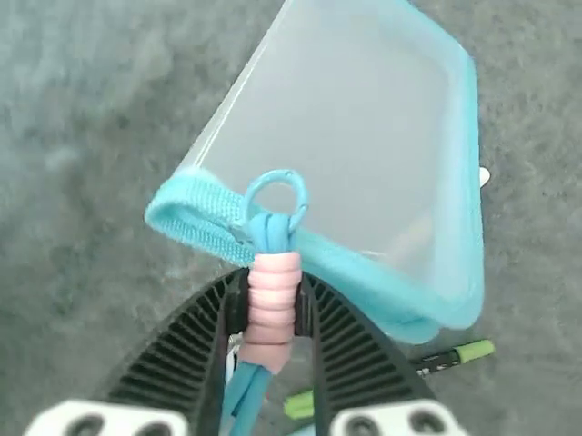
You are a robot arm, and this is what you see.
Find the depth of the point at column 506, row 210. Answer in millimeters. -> approximately 279 millimeters
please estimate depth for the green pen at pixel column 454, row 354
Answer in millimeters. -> approximately 260 millimeters
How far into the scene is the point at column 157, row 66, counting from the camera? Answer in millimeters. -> approximately 248 millimeters
